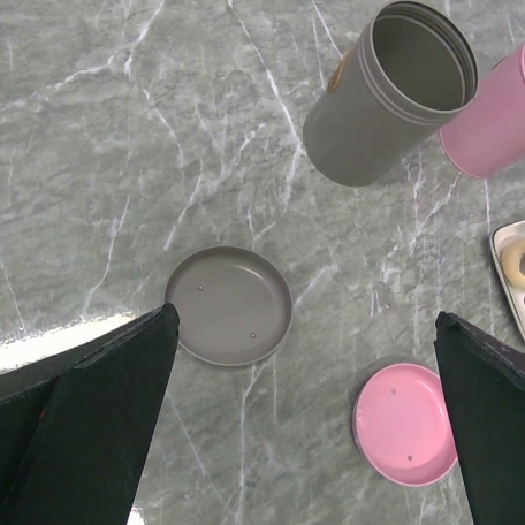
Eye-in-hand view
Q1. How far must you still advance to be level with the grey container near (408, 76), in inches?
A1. roughly 14 in

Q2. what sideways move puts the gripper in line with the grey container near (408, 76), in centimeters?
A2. right by 8 cm

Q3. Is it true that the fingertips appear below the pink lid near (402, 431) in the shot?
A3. no

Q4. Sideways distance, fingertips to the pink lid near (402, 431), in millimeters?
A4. right by 83 mm

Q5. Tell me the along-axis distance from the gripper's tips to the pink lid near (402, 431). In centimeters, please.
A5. roughly 8 cm

